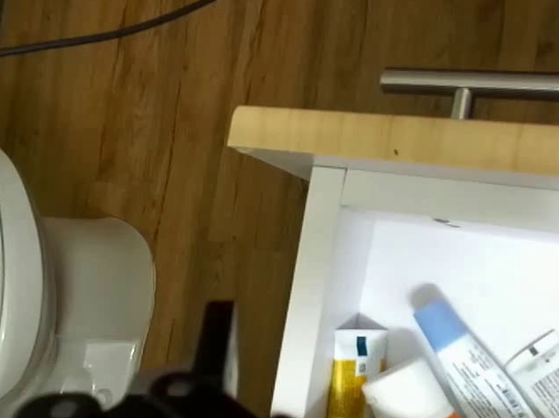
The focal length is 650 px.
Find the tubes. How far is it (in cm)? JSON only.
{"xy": [494, 398], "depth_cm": 28.4}
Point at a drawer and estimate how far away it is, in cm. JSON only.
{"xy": [313, 274], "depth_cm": 28.1}
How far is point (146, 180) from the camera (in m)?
1.31
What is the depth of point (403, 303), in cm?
30.9
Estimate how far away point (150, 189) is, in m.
1.30
